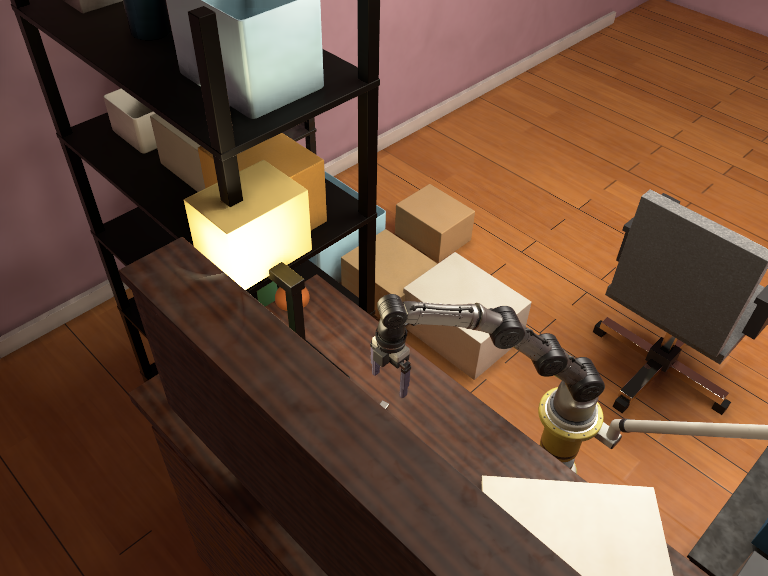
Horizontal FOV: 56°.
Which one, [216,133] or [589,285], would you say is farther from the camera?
[589,285]

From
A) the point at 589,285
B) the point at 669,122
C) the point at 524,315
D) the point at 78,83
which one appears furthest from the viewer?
the point at 669,122

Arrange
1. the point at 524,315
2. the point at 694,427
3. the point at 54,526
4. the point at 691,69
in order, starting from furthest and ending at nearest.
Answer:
the point at 691,69 → the point at 524,315 → the point at 54,526 → the point at 694,427

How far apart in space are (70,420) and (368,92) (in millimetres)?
2059

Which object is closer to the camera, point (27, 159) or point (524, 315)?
point (27, 159)

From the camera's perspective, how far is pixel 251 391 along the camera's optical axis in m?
1.228

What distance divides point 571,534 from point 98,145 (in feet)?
5.568

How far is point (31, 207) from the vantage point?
9.665 ft

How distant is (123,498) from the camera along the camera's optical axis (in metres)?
2.719

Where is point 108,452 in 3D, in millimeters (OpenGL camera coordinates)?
(-1097, -655, -2857)

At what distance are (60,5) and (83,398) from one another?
5.613 feet

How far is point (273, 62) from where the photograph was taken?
1490 millimetres

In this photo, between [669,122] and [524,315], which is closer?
[524,315]

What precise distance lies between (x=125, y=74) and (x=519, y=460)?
129.9cm

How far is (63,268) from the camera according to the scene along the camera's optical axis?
321.6cm

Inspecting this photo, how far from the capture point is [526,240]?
12.527ft

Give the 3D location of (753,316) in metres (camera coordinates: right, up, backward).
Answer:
(1.330, -0.103, -2.584)

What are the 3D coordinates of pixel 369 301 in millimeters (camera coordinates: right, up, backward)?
(-44, -41, -2181)

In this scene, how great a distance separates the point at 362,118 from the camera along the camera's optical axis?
5.693 feet

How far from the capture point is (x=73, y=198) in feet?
10.055

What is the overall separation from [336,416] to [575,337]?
7.726 ft

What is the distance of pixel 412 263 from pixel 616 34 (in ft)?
10.897

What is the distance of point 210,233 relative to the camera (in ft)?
5.073
